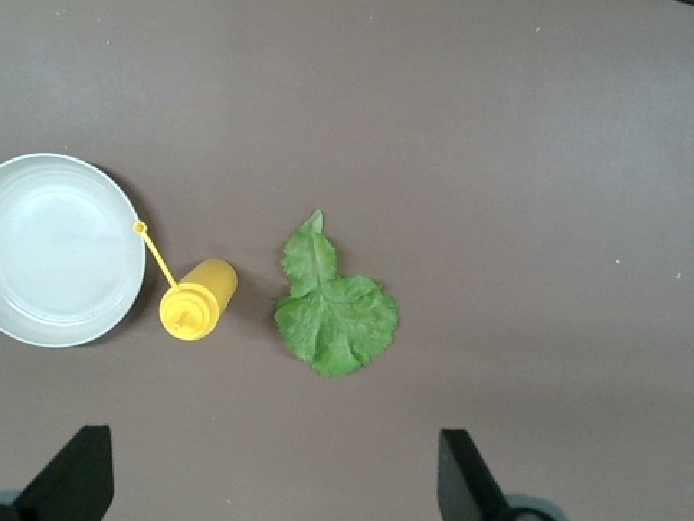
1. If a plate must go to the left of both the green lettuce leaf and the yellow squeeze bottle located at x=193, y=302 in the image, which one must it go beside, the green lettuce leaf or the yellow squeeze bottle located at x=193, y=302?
The yellow squeeze bottle.
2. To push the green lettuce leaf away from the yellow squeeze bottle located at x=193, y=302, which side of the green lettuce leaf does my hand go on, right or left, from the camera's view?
Left.
